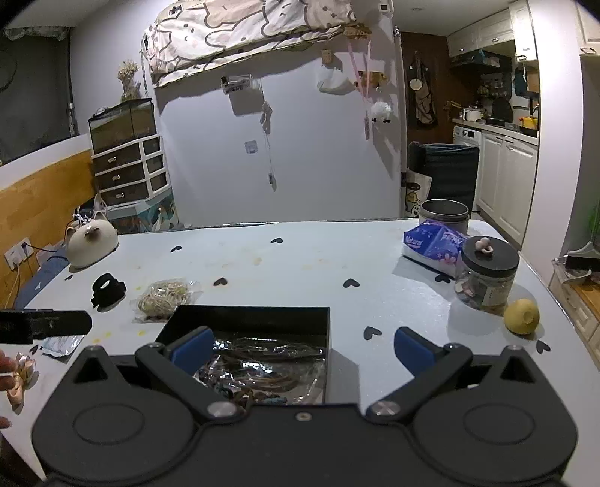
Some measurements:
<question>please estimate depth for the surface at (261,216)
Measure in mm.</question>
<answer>1332 millimeters.</answer>
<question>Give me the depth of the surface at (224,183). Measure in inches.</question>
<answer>50.1 inches.</answer>
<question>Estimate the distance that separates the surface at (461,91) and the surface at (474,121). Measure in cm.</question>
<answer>76.7 centimeters.</answer>
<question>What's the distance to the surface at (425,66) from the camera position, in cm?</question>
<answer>237.3 centimeters.</answer>
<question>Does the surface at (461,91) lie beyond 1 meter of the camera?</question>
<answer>Yes.</answer>
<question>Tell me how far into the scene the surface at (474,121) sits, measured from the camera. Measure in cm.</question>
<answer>205.6 centimeters.</answer>
